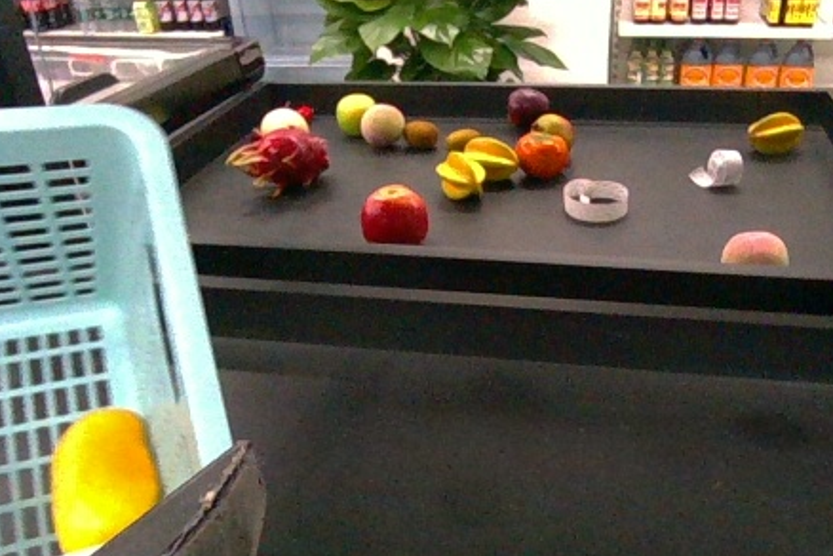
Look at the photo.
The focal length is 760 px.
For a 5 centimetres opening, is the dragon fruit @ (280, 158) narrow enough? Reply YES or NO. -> NO
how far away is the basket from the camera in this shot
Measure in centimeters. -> Its depth is about 55.7 centimetres.
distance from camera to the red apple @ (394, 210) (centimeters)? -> Depth: 105.2 centimetres.
